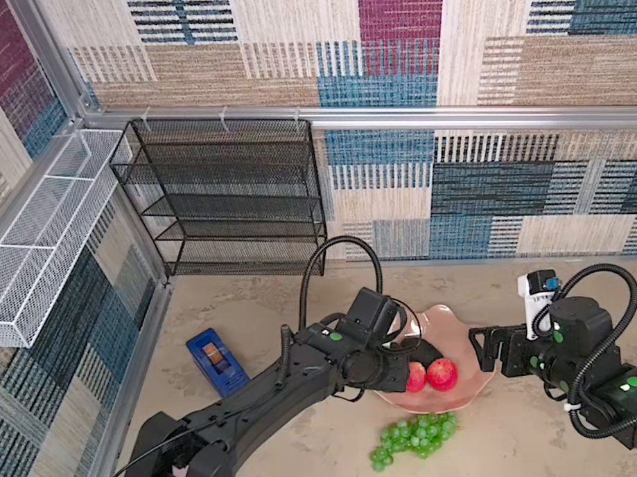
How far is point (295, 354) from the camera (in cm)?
60.8
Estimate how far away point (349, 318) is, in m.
0.702
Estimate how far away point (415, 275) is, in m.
1.217
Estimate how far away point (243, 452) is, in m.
0.512
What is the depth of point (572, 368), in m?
0.642
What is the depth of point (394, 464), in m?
0.923
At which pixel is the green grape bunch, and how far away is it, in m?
(420, 435), 0.900 m
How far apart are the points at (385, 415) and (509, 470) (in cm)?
23.8
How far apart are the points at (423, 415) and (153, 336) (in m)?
0.623
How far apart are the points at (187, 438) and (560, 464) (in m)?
0.670
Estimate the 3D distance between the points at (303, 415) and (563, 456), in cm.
47.9
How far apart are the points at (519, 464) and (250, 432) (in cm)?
56.9
